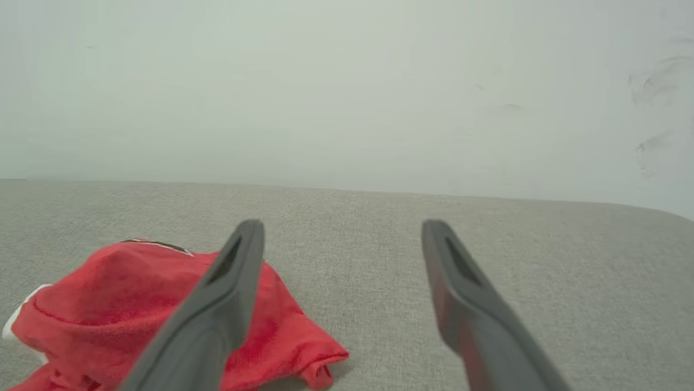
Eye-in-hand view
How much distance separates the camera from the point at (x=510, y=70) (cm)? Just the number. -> 56.3
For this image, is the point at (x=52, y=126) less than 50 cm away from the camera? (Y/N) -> N.
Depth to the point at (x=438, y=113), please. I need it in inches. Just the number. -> 23.7
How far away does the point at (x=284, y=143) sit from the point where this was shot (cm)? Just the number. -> 65.7
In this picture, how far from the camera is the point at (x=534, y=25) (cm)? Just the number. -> 53.4
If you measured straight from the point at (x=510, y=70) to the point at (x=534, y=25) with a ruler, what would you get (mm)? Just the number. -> 62
